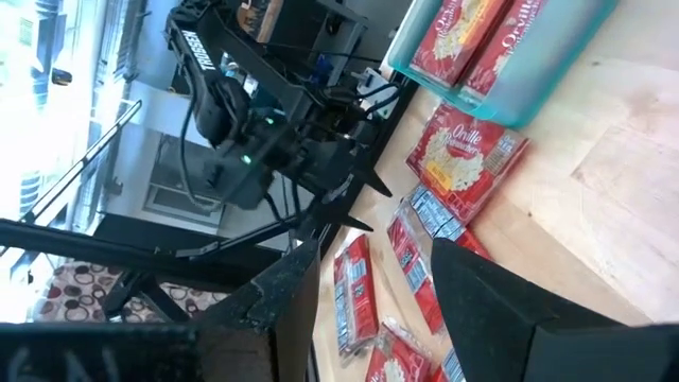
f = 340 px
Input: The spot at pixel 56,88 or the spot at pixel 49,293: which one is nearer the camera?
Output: spot at pixel 49,293
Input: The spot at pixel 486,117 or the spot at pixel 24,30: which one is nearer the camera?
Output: spot at pixel 486,117
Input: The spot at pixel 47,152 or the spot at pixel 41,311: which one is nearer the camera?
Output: spot at pixel 41,311
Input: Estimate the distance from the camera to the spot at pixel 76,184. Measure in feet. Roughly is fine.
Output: 13
